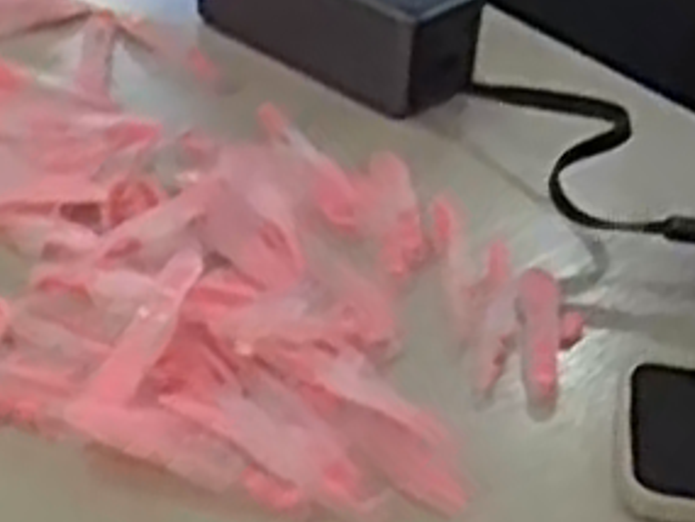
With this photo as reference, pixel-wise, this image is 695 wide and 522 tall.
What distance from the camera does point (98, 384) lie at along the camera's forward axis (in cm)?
51.1

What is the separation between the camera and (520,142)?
2.161ft

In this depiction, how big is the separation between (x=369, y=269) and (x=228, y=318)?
0.07 metres

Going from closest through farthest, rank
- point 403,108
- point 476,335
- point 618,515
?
point 618,515, point 476,335, point 403,108

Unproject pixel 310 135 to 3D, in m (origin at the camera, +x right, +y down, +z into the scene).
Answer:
(-0.014, -0.049, 0.654)

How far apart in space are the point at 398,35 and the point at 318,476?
0.762ft

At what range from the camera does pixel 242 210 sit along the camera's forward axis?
597mm

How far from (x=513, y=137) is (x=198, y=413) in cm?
21.2

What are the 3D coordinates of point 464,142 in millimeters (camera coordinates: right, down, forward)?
(47, -47, 671)

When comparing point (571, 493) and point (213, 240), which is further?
point (213, 240)

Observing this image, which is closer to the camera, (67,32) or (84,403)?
(84,403)

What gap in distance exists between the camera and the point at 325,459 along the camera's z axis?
494 millimetres

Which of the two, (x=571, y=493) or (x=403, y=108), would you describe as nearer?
(x=571, y=493)

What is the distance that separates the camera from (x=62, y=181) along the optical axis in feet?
1.99

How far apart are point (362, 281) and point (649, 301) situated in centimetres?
10.4

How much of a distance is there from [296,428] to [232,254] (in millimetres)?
100

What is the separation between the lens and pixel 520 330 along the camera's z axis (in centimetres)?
55.9

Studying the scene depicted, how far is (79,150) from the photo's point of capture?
62.3 cm

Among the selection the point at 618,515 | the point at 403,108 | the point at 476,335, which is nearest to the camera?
the point at 618,515

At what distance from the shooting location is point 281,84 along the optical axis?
2.231 ft

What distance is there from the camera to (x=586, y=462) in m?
0.52

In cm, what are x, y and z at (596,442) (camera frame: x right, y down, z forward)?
(7.8, 5.7, 52.1)

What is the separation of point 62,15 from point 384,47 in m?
0.16
